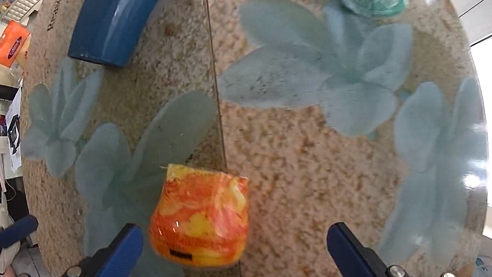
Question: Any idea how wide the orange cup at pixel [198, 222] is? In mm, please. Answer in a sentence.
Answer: To grasp the orange cup at pixel [198, 222], the gripper must open about 60 millimetres.

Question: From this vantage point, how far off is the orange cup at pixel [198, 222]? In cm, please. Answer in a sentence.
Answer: In camera coordinates, the orange cup at pixel [198, 222] has a depth of 11.7 centimetres.

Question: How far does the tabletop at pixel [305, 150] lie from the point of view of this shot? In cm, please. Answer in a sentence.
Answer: The tabletop at pixel [305, 150] has a depth from the camera of 16.7 centimetres.

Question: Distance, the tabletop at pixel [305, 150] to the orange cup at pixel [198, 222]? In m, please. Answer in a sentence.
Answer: The actual distance between the tabletop at pixel [305, 150] and the orange cup at pixel [198, 222] is close to 0.099 metres.

